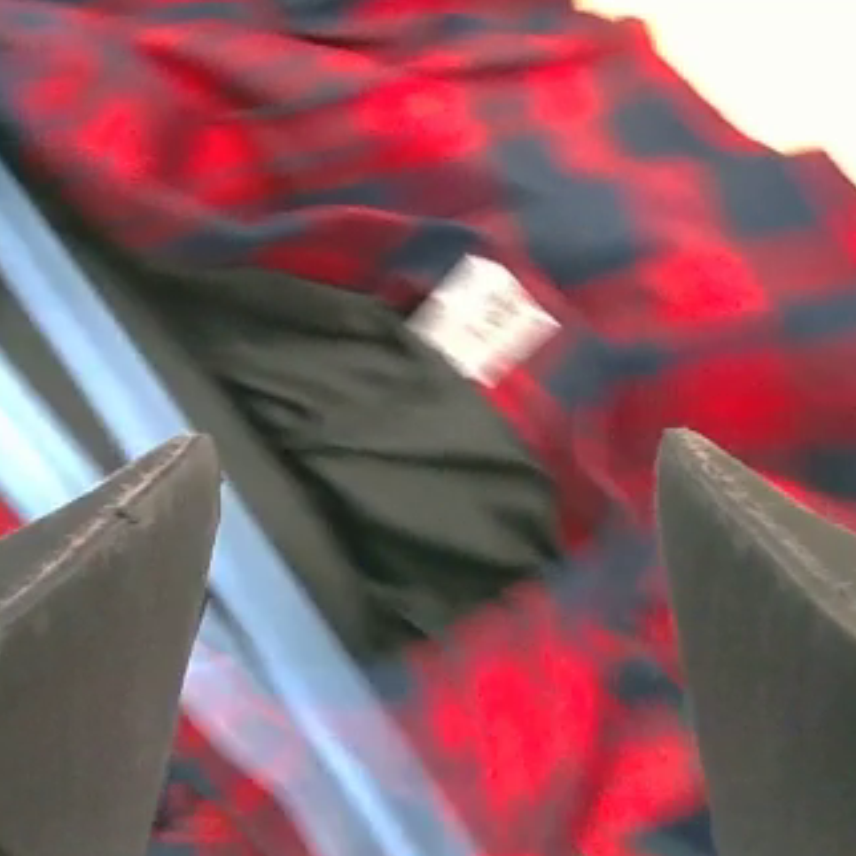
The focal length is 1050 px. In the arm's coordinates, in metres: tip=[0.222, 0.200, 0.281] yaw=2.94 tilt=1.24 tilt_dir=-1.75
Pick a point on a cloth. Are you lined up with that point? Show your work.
Cloth: at (280, 46)
Spot straight below the gripper: (488, 601)
Offset right in the image ≈ -0.071 m
Offset up in the image ≈ 0.191 m
Image right, in the arm's axes = (cos(yaw), sin(yaw)) = (cos(2.94), sin(2.94)) = (-0.980, 0.200)
Image up, in the arm's axes = (-sin(yaw), cos(yaw)) = (-0.200, -0.980)
Move = offset right × image right + offset up × image up = -0.071 × (-0.980, 0.200) + 0.191 × (-0.200, -0.980) = (0.031, -0.201) m
Target = tip + move = (0.222, 0.200) + (0.031, -0.201) = (0.253, -0.001) m
Distance to move = √(0.031² + (-0.201)²) = 0.203 m
Lined up (within 0.02 m)? 0.203 ≥ 0.02, so no
